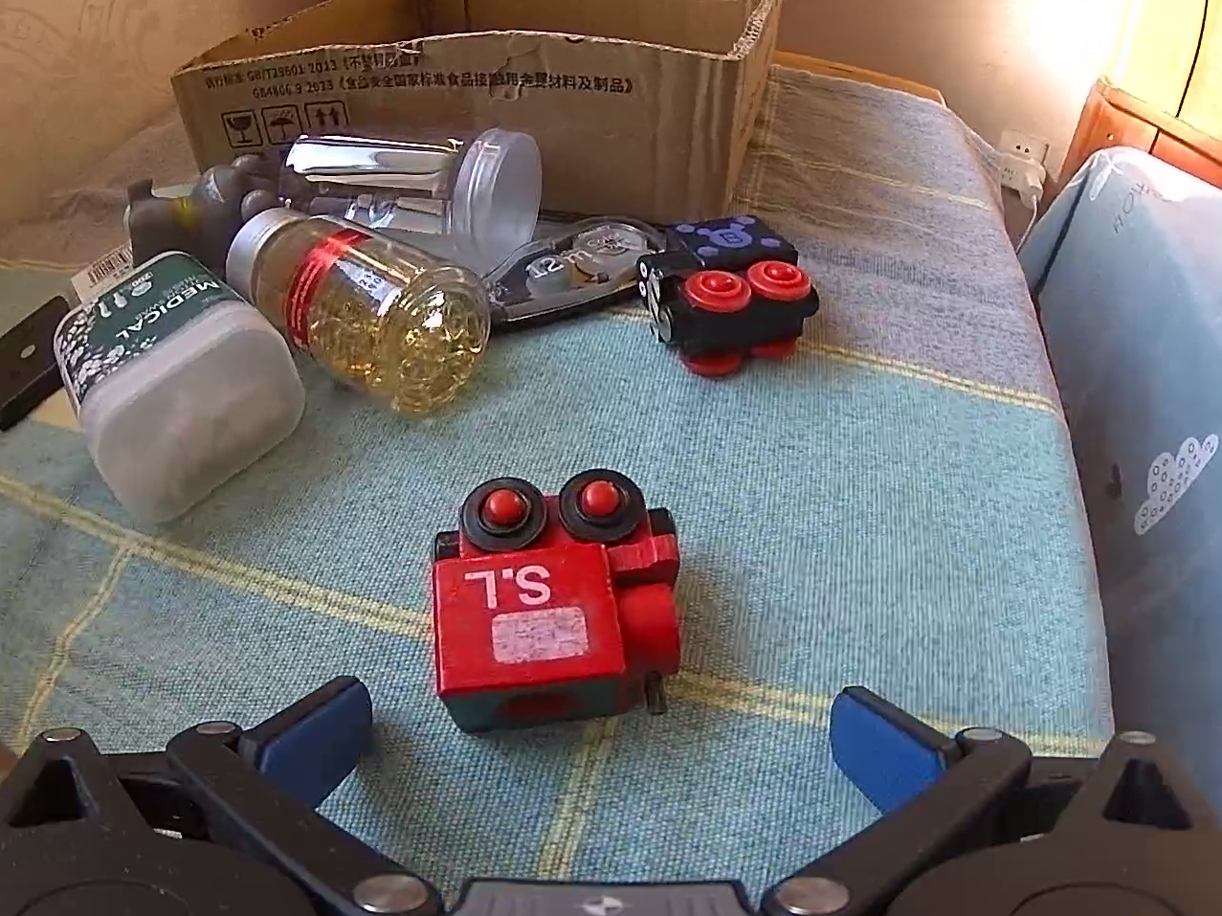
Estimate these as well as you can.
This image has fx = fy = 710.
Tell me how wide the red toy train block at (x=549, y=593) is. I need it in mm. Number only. 48
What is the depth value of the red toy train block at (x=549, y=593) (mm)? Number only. 139
